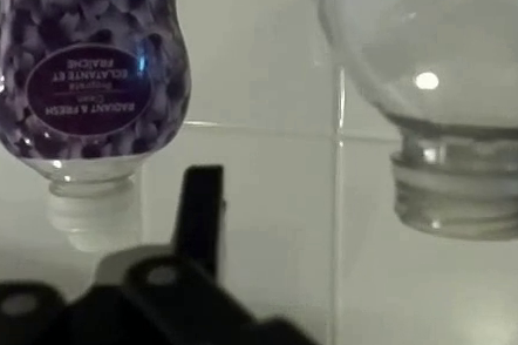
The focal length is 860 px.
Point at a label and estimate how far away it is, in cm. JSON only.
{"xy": [90, 82], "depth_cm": 25.8}
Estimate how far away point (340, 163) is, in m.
0.41
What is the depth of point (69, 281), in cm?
48.2
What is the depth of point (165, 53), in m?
0.27
